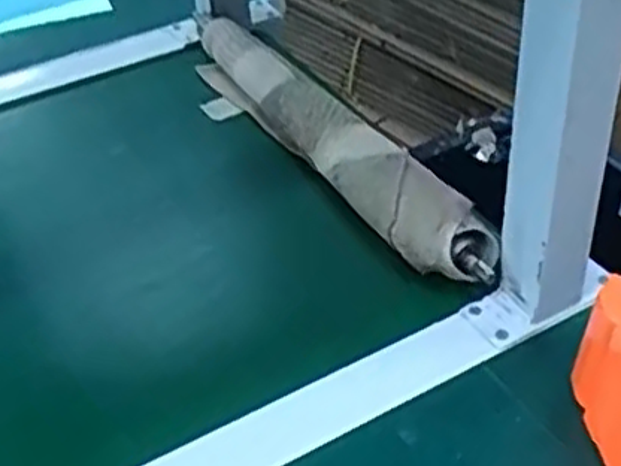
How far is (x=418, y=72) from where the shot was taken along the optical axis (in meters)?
1.462

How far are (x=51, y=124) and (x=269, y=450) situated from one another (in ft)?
1.295

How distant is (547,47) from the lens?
1.511ft

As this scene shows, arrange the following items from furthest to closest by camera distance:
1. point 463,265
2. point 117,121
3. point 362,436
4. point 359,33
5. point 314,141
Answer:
point 359,33, point 117,121, point 314,141, point 463,265, point 362,436

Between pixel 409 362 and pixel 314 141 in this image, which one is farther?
pixel 314 141

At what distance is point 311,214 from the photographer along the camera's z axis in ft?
2.325

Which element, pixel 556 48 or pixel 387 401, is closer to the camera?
pixel 556 48

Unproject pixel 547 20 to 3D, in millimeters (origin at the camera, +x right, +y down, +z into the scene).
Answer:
(115, -103, 455)

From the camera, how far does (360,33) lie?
4.800 ft

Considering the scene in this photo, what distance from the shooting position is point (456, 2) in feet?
4.359

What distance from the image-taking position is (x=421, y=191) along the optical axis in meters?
0.599

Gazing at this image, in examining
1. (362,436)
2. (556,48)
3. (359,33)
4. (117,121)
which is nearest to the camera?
(556,48)

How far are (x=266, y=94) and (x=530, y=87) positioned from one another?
315mm

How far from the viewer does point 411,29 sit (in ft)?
4.536

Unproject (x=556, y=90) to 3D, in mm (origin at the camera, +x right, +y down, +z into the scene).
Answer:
(122, -71, 465)

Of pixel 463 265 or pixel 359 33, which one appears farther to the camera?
pixel 359 33

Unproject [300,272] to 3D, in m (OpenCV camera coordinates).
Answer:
(-0.007, 0.030, 0.704)

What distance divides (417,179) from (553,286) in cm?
11.4

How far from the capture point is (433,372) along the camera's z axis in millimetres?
542

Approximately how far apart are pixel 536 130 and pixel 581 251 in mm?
93

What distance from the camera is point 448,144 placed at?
990 mm

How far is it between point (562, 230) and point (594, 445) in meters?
0.119

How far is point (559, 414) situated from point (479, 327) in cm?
7.8
